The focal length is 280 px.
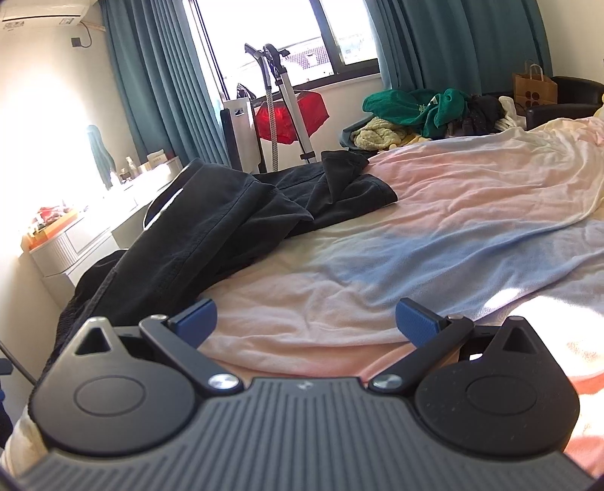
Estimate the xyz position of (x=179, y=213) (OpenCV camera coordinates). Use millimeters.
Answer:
(-218, -36, 446)

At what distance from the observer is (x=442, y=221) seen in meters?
0.40

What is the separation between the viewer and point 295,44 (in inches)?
65.12

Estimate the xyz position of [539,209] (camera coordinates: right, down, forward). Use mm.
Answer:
(372, -42, 342)

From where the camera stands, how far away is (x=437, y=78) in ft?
4.59

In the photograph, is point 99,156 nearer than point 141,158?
Yes

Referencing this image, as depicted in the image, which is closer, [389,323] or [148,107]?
[389,323]

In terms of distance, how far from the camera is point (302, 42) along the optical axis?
163.7cm

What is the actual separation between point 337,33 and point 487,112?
1.12 meters

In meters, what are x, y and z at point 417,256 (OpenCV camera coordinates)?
(0.139, 0.027, 0.343)

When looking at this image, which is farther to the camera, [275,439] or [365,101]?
[365,101]

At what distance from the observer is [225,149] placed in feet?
6.03

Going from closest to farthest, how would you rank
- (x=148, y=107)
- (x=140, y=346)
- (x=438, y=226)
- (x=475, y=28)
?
(x=140, y=346), (x=438, y=226), (x=475, y=28), (x=148, y=107)

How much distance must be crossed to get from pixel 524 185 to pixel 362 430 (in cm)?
54.8

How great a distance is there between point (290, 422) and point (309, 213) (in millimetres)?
459

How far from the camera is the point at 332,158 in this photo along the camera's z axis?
0.62m

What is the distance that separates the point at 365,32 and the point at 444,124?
888 mm

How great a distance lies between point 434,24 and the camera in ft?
4.02

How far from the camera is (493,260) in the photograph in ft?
0.95

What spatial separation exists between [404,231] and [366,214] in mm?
97

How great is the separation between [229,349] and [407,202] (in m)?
0.39

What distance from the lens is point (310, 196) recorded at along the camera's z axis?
561 mm

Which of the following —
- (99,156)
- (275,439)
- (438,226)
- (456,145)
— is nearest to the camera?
(275,439)
